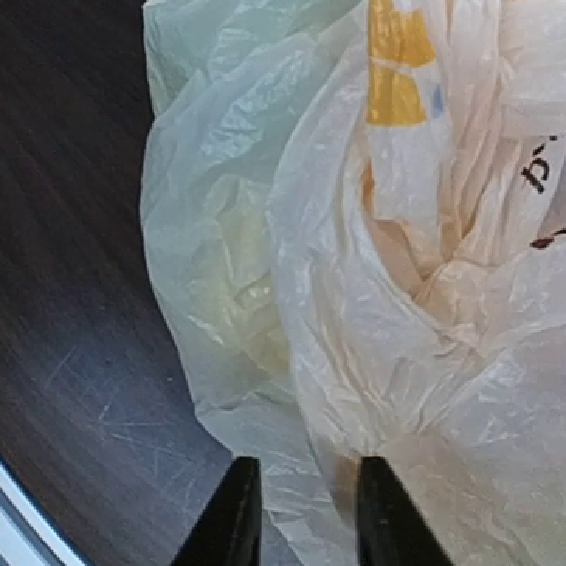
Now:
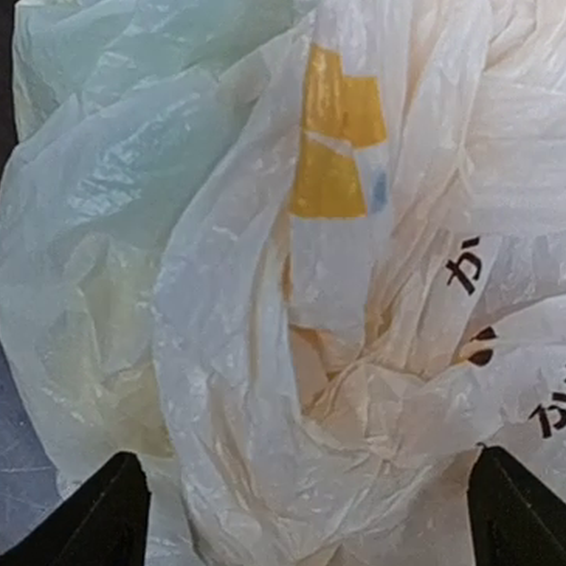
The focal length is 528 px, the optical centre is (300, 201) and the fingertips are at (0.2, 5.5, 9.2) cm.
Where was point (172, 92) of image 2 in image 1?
[280, 53]
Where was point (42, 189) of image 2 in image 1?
[181, 145]
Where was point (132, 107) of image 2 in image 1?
[248, 69]
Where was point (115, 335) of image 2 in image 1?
[245, 257]
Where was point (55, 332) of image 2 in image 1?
[196, 261]
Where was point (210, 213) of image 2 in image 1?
[311, 135]
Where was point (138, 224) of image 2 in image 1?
[261, 162]
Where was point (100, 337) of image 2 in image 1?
[232, 259]
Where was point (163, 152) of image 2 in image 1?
[276, 100]
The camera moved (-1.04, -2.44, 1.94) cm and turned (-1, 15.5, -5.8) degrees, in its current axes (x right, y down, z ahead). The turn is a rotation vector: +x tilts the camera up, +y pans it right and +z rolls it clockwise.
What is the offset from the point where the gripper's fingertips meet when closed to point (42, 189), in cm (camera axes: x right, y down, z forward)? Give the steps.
Same point in image 1: (181, 145)
Lens distortion: large, but it mostly cancels out here
Corrected for the turn = (181, 145) rotated by (1, -15.5, 5.8) degrees = (24, 108)
Disparity in y = 108 - 189 = -81 px
Pixels from centre = 108 - 201 = -93 px
Depth = (focal length · move down - pixels from centre · move ahead) / disparity = (528 · (-2.44) - (-93) · 1.94) / (-81) = (-1288.32 - (-180.42)) / (-81) = -1107.9 / (-81) = 13.7 cm
Right of the camera ≈ -7.3 cm
Down from the camera ≈ -0.3 cm
From the fingertips = (right, down, depth) - fingertips = (-7.3, -0.3, 13.7) - (0.2, 5.5, 9.2) = (-7.5, -5.8, 4.5) cm
Would closing now pinch that exact spot? no
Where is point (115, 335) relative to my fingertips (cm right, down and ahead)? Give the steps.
Same point in image 1: (245, 257)
Lens distortion: too large to triangulate
Depth ≈ 13.7 cm
Right of the camera ≈ -5.1 cm
Down from the camera ≈ 3.7 cm
From the fingertips = (right, down, depth) - fingertips = (-5.1, 3.7, 13.7) - (0.2, 5.5, 9.2) = (-5.3, -1.8, 4.5) cm
Would closing now pinch that exact spot? no
